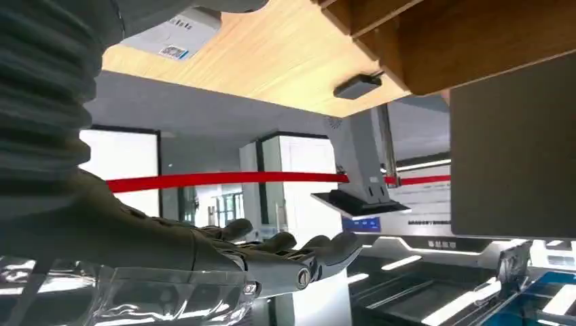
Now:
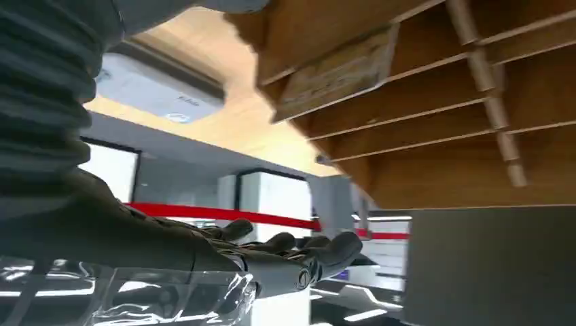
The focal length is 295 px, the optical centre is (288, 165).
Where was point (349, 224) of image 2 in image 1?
[376, 172]
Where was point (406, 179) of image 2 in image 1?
[447, 52]
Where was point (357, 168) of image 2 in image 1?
[385, 50]
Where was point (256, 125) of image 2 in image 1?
[262, 57]
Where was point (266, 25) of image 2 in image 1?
out of view
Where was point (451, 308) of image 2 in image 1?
[509, 211]
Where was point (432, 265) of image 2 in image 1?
[481, 169]
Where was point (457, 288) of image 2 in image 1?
[515, 189]
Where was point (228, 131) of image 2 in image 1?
[234, 71]
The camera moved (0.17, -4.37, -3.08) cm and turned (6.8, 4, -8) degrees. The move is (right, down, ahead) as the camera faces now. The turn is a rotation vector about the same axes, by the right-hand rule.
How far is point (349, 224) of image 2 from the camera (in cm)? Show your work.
In image 1: (376, 172)
Lens distortion: small
With the camera's turn undone = (376, 172) rotated by (-6.8, -4, 8) degrees = (351, 218)
Shift in y = 218 - 224 = -6 px, too small to triangulate
Depth by eye ≈ 164.3 cm
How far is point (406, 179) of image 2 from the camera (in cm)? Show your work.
In image 1: (447, 52)
Lens distortion: small
With the camera's turn undone = (447, 52) rotated by (-6.8, -4, 8) degrees = (428, 114)
Shift in y = 114 - 179 = -65 px
Pixels from centre = 114 - 165 = -51 px
Depth = (focal length × move down - pixels from centre × move ahead) / shift = (295 × (-4.37) - (-51) × (-3.08)) / (-65) = (-1289.15 - 157.08) / (-65) = -1446.23 / (-65) = 22.2 cm
